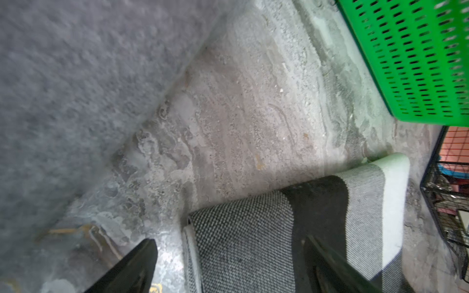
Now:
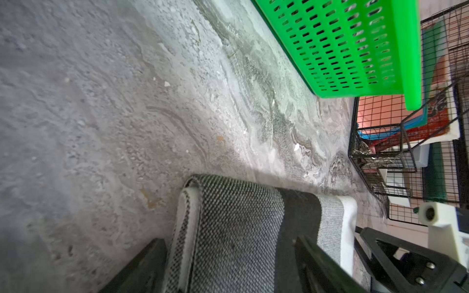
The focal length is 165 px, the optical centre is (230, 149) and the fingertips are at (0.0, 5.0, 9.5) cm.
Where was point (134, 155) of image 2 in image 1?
[256, 132]
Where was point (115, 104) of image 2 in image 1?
[254, 99]
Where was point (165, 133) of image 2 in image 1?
[274, 123]
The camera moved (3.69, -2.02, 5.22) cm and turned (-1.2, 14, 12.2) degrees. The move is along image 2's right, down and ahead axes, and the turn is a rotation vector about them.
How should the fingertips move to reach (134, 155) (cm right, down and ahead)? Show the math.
In image 1: (256, 132)
Lens distortion: small
Without the rotation = (256, 132) rotated by (1.2, -14, -12.2) degrees = (211, 128)
Disparity in x = 211 − 134 = 77 px
Pixels from centre = 211 − 230 = -19 px
Depth = (focal length × move right − pixels from centre × move ahead) / disparity = (165 × 3.69 − (-19) × 5.22) / 77 = (608.85 − (-99.18)) / 77 = 708.03 / 77 = 9.2 cm
Right of the camera = (x − centre x) × depth / focal length = (134 − 230) × 9.2 / 165 = -5.4 cm
Down from the camera = (y − centre y) × depth / focal length = (155 − 149) × 9.2 / 165 = 0.3 cm
From the fingertips = (right, down, depth) − fingertips = (-5.4, 0.3, 9.2) − (0.0, 5.0, 9.5) = (-5.4, -4.7, -0.3) cm
Would closing now pinch that exact spot? no
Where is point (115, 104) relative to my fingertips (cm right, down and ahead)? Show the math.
In image 1: (254, 99)
Lens distortion: small
Without the rotation = (254, 99) rotated by (1.2, -14, -12.2) degrees = (202, 95)
Disparity in x = 202 − 115 = 87 px
Pixels from centre = 202 − 230 = -28 px
Depth = (focal length × move right − pixels from centre × move ahead) / disparity = (165 × 3.69 − (-28) × 5.22) / 87 = (608.85 − (-146.16)) / 87 = 755.01 / 87 = 8.7 cm
Right of the camera ≈ -6.1 cm
Down from the camera ≈ -2.2 cm
From the fingertips = (right, down, depth) − fingertips = (-6.1, -2.2, 8.7) − (0.0, 5.0, 9.5) = (-6.1, -7.2, -0.8) cm
Would closing now pinch that exact spot? no
